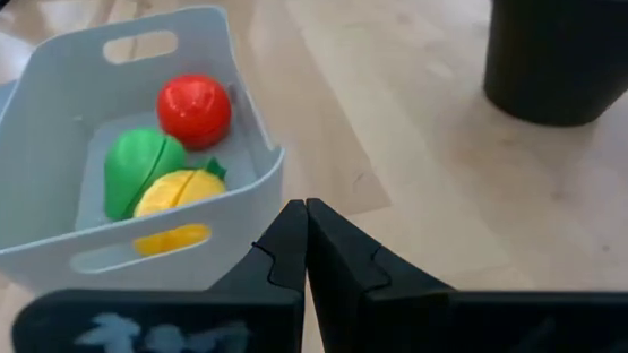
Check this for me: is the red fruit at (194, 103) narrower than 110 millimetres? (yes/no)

yes

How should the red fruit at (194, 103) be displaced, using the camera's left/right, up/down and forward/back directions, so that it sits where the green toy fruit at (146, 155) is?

left 20 millimetres, then down 34 millimetres, then back 35 millimetres

